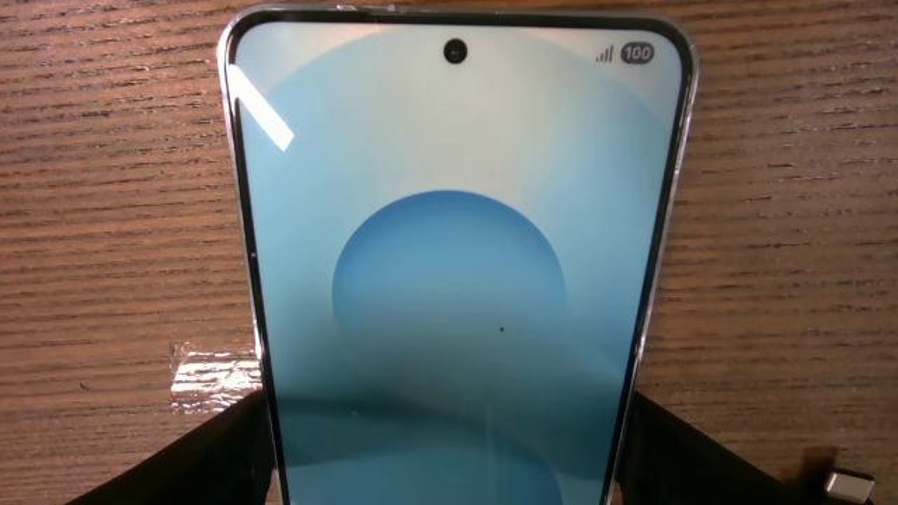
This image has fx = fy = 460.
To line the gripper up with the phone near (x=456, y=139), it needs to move 0.002 meters right.
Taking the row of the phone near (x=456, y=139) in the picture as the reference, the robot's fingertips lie below it.
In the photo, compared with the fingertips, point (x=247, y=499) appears lower.
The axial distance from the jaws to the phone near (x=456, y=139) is 0.005 meters.
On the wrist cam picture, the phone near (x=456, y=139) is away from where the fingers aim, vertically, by 0.056 meters up.
